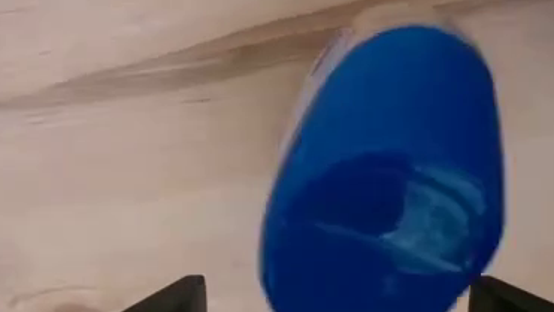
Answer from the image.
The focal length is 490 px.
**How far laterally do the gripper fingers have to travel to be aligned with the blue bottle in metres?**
right 0.004

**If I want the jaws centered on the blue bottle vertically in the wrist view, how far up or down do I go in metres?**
up 0.031

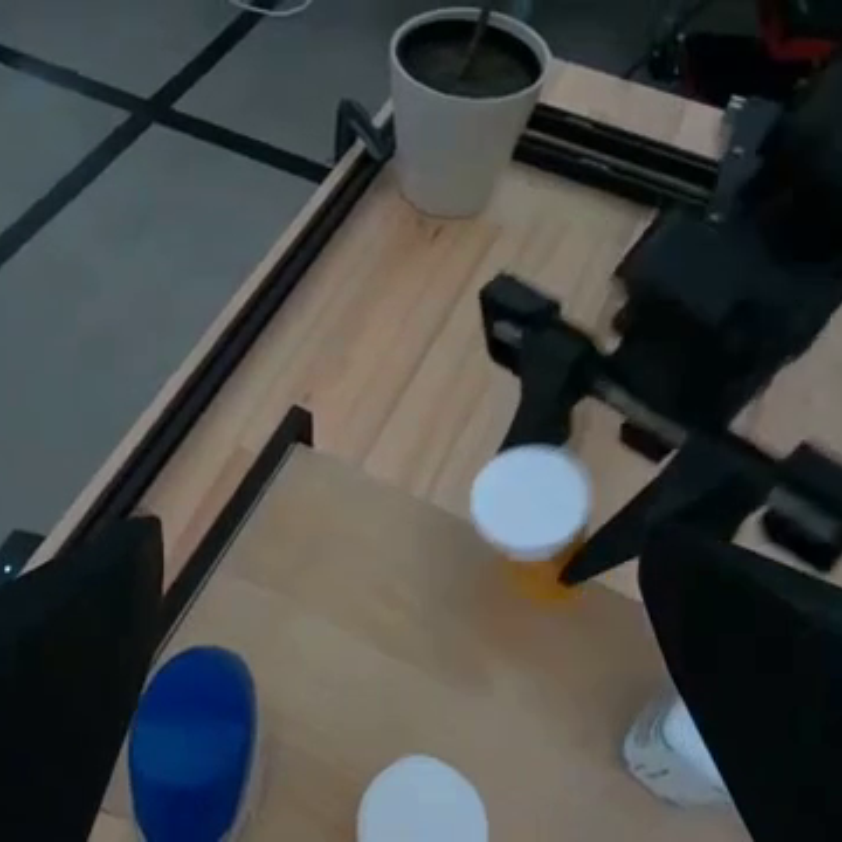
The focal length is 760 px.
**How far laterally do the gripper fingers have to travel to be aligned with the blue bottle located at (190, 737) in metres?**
left 0.061

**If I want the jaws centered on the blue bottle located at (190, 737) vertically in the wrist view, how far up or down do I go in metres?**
down 0.121

